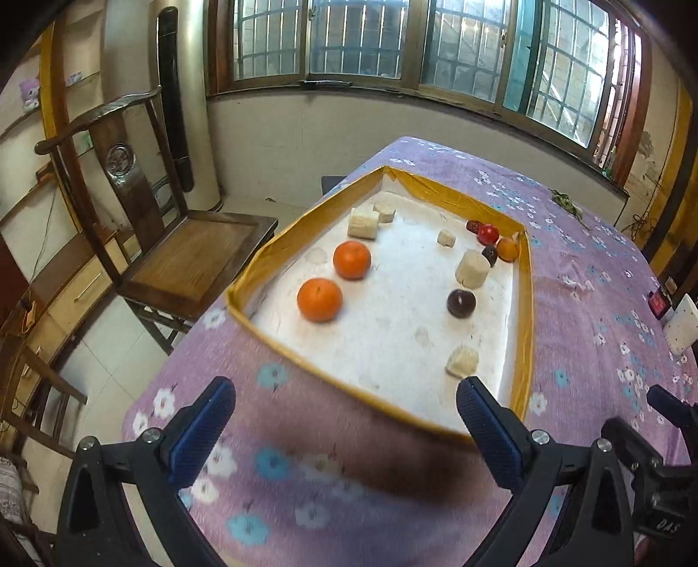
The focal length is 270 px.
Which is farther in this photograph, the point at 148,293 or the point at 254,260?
the point at 148,293

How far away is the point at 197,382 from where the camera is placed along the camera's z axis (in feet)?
0.575

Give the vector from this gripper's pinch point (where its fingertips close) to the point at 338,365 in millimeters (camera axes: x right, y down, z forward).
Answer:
(-4, 13, 64)

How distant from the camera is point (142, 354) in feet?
3.175

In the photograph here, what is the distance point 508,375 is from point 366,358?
0.413 feet

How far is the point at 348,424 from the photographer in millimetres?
171

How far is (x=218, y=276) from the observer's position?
63.4cm

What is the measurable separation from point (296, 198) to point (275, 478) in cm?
182.1

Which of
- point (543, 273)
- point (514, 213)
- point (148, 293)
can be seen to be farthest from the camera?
point (148, 293)

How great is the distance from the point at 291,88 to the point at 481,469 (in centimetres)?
173.7

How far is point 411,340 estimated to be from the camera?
215 mm

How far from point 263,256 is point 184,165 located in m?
1.686

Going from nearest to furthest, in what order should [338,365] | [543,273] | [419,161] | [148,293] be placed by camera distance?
[338,365]
[543,273]
[419,161]
[148,293]

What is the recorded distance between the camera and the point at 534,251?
33.8 centimetres

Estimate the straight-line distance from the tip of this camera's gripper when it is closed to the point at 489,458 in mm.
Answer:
80

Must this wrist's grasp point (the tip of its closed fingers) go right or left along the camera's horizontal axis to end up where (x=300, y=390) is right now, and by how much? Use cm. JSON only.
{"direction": "left", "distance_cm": 3.1}

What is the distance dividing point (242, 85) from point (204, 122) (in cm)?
37.3

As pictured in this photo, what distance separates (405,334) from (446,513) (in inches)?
5.75

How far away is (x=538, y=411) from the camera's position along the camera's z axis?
0.174 m

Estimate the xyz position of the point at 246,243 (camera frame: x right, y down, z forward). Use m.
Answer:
(-0.282, -0.164, 0.726)

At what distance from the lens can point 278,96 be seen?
1221 millimetres

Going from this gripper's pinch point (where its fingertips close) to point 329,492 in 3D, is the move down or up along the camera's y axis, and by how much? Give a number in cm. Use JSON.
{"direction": "down", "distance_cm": 8.4}

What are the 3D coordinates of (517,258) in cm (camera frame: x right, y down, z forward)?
(22.6, -5.4, 29.6)

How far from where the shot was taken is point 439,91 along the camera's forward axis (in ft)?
3.422

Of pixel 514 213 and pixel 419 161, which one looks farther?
pixel 419 161

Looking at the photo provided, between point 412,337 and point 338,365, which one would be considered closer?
point 338,365

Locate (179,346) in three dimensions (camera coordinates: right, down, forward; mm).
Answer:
(-138, 39, 192)
